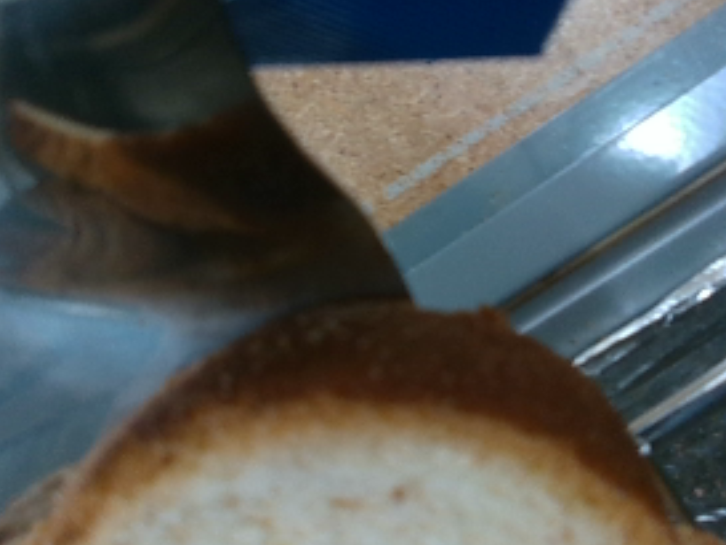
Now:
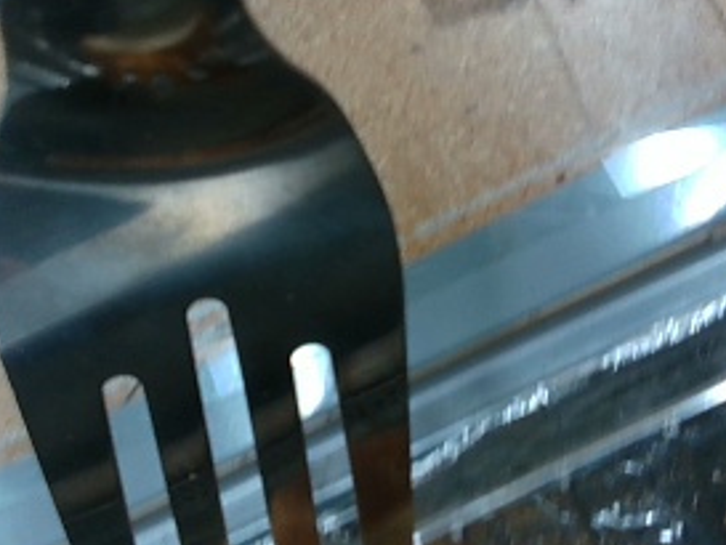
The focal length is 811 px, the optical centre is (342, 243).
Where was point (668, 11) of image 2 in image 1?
out of view
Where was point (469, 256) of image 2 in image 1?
[456, 215]
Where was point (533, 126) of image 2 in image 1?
[512, 68]
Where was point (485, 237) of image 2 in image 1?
[473, 189]
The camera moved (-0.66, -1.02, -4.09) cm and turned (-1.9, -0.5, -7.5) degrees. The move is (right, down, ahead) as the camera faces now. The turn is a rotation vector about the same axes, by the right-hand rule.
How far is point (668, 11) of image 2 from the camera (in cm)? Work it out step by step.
In image 1: out of view, so can't triangulate
Depth by eye ≈ 24.6 cm
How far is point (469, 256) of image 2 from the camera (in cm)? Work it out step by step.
In image 1: (456, 215)
Lens distortion: small
Corrected for the turn = (456, 215) rotated by (1.9, 0.5, 7.5) degrees = (468, 204)
Shift in y = 204 - 256 = -52 px
Pixels from centre = 204 - 243 = -39 px
Depth = (focal length * move down - pixels from centre * move ahead) / shift = (811 * (-1.02) - (-39) * (-4.09)) / (-52) = (-827.22 - 159.51) / (-52) = -986.73 / (-52) = 19.0 cm
